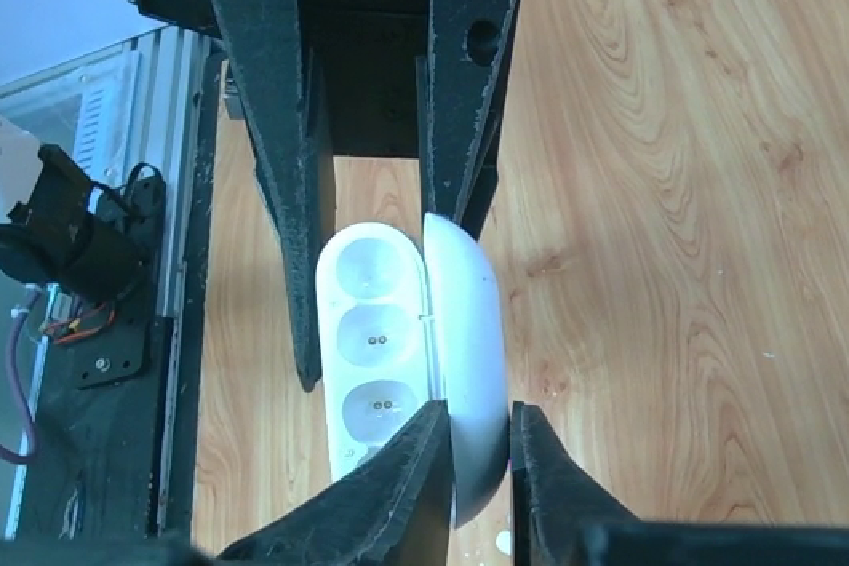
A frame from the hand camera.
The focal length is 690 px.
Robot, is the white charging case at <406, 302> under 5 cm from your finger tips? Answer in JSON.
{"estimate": true}

